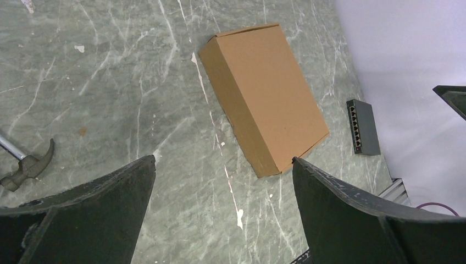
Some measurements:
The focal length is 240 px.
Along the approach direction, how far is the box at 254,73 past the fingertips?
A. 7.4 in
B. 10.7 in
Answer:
B
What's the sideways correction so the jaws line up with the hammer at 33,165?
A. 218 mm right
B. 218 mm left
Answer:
B
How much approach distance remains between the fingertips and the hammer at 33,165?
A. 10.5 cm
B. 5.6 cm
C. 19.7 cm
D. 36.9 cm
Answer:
B
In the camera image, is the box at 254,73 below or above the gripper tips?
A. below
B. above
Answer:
B
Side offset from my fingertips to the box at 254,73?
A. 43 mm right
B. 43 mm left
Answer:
A
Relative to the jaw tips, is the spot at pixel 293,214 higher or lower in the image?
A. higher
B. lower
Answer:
B
